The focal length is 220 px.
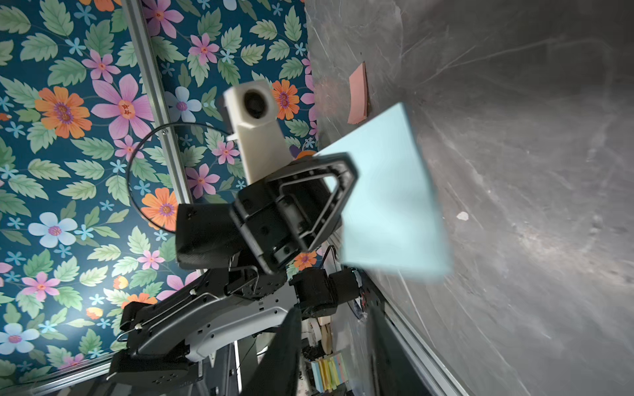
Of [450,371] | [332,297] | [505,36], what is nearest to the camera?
[505,36]

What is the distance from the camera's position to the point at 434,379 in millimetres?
309

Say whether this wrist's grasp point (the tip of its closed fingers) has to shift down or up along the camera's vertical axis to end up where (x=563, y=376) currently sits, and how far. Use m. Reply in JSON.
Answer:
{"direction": "down", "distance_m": 0.076}

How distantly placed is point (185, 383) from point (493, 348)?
1.437ft

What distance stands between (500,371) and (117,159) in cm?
78.7

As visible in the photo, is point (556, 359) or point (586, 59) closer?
point (586, 59)

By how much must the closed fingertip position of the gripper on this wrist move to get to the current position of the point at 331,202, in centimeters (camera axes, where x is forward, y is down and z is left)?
(5.4, -4.5, -0.4)

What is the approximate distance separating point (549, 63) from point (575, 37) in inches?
0.57

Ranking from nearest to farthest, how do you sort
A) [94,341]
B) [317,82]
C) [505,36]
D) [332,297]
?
[505,36], [332,297], [317,82], [94,341]

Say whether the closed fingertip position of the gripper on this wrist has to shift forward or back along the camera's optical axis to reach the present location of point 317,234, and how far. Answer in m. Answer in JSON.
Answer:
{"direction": "forward", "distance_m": 0.075}

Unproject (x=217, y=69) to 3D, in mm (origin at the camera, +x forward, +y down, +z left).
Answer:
(578, -302, 282)

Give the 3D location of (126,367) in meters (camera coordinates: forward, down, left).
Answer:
(0.301, 0.220, 0.271)

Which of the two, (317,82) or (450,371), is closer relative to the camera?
(450,371)

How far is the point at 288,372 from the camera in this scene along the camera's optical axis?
70 millimetres

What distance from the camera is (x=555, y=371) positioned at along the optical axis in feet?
0.549

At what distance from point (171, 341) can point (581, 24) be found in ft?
1.623

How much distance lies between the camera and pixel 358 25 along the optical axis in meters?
0.342

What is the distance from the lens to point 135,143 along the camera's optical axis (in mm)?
546

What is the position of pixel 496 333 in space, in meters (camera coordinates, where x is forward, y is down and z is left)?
(0.208, 0.123, -0.160)

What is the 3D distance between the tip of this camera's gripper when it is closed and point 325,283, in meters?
0.388

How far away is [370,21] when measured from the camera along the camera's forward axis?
0.311 metres

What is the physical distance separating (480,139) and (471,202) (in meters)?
0.055

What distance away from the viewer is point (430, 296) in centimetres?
29.0

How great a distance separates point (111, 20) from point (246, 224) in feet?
2.109

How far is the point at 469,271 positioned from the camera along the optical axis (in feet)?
0.739

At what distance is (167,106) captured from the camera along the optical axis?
1.823 feet
